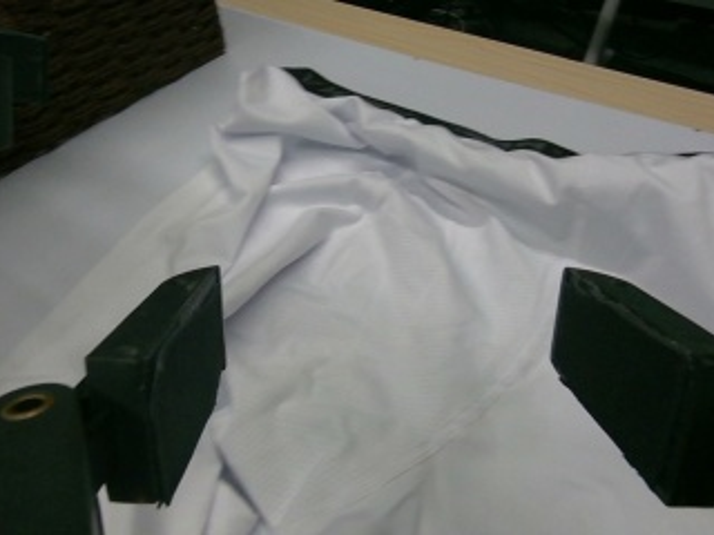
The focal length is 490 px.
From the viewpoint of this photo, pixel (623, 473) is 7.2 in away.
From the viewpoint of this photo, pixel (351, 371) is 8.4 in away.
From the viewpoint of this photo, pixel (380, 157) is 12.0 in away.
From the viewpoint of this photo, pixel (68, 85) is 12.1 in away.
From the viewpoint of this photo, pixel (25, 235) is 10.6 in away.
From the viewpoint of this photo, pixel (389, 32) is 18.0 in away.
